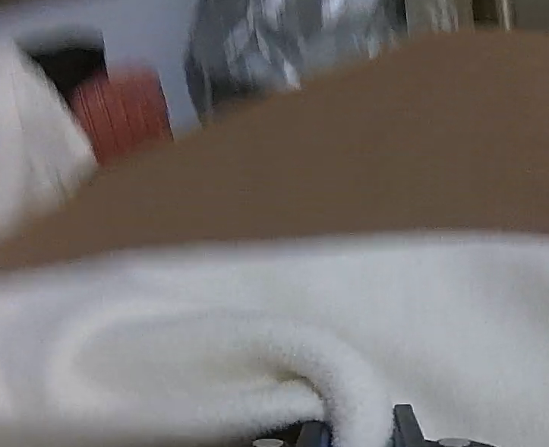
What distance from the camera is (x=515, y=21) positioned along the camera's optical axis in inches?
44.02

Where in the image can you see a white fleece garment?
(424,302)

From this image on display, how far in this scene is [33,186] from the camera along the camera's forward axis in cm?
43.3

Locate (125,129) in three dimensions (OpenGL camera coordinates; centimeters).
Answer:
(-14.5, 9.3, -53.2)

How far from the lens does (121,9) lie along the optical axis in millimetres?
813

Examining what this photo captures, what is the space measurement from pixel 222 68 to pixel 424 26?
45.1 centimetres

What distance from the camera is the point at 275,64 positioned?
845mm

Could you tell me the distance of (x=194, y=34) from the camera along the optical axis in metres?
0.868

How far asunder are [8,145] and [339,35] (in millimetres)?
699

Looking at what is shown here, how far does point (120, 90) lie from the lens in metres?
0.539

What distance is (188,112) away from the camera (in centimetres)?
93.5

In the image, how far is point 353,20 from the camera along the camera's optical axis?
986mm

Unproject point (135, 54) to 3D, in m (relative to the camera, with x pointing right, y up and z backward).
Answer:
(-0.222, 0.268, -0.847)

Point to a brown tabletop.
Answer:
(500, 135)
